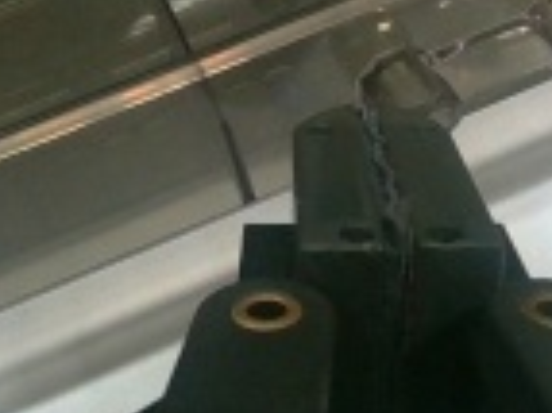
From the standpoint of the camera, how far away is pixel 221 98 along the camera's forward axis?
9.8 centimetres

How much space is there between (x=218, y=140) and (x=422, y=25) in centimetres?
2.6

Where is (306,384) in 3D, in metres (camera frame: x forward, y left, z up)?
(0.065, -0.002, -0.013)

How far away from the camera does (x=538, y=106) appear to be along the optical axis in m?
0.211

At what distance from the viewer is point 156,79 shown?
102mm

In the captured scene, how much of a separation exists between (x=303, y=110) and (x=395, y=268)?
0.025 metres

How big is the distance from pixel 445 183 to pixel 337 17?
2.7 centimetres

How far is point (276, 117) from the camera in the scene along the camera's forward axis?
0.310 ft

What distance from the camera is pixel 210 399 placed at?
64 mm

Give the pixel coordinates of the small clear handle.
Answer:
(492,44)

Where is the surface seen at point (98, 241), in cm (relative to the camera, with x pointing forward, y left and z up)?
(11.8, 2.5, -0.5)

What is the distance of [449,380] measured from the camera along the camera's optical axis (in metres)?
0.082

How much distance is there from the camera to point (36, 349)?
0.647 feet

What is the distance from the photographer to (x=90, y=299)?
0.203m

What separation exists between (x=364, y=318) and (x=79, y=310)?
0.440ft
